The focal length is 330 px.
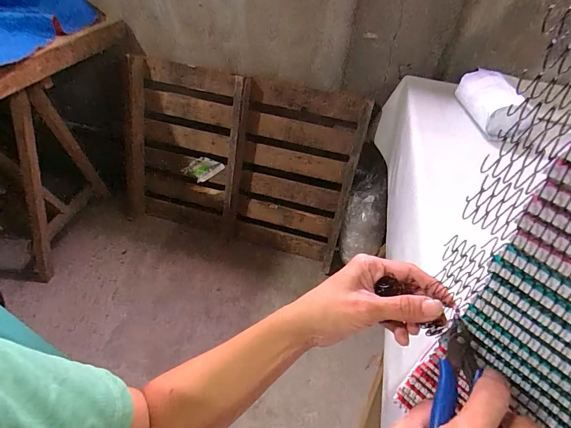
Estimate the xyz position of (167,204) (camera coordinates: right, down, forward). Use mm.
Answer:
(-537, -43, 1499)

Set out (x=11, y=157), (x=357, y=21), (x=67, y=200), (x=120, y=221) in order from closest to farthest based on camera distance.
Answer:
(x=357, y=21), (x=11, y=157), (x=67, y=200), (x=120, y=221)

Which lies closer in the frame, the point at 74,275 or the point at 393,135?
the point at 393,135

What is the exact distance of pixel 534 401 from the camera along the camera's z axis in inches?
9.19

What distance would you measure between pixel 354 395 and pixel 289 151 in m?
0.896

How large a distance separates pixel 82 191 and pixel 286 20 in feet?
3.332

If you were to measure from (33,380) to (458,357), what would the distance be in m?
0.293

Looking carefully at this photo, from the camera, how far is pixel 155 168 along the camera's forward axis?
1472 millimetres

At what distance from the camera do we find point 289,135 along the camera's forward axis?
1.304m

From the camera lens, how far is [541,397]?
22.9 cm

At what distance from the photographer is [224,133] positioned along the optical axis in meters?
1.345

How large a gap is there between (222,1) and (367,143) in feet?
2.251

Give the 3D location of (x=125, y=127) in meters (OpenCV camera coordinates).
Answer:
(-0.688, -0.371, 1.417)

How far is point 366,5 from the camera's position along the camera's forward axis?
1.041 metres

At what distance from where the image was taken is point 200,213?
1.497 m

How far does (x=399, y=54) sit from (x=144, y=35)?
980 mm

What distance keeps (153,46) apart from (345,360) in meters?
1.404

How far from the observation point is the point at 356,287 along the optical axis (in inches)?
10.89

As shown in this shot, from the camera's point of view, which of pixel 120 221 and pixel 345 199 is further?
pixel 120 221

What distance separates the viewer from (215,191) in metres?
1.458

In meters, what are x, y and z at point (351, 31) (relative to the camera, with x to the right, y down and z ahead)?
(0.218, -0.604, 1.095)

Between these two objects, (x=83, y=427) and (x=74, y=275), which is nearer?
(x=83, y=427)

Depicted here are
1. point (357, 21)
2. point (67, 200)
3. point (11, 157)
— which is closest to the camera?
point (357, 21)
